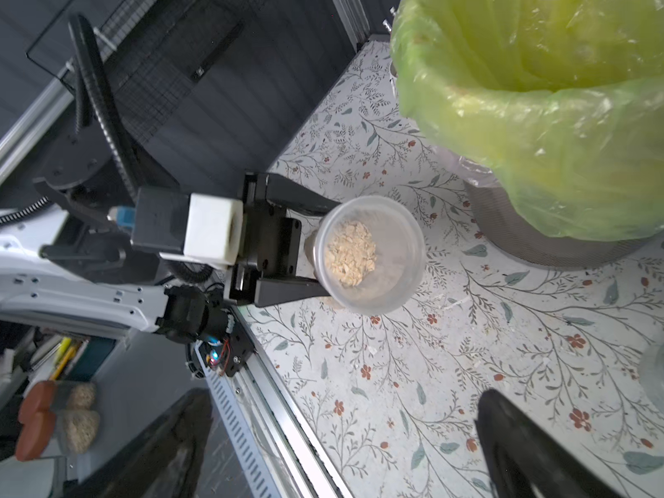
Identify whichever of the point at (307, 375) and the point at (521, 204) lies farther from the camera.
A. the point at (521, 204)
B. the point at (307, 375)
B
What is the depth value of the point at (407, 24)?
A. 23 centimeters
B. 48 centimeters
A
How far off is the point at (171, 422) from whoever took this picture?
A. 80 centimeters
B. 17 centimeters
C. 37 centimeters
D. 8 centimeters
D
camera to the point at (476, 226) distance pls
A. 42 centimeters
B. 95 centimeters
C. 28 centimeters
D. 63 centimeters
A
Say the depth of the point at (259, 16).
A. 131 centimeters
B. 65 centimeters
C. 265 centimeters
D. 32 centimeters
B
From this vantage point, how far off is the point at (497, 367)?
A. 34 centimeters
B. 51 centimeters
A
